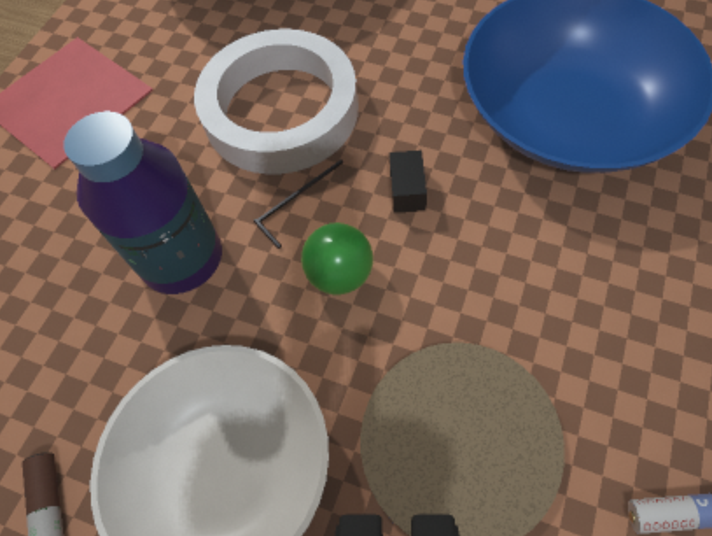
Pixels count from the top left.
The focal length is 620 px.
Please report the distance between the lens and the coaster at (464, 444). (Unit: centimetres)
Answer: 31.3
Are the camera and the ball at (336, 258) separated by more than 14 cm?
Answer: yes
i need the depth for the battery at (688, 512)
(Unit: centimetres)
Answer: 28.2
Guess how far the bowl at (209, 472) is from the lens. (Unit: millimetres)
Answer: 317
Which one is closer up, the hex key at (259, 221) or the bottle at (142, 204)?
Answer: bottle
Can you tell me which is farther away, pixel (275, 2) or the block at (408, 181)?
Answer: pixel (275, 2)
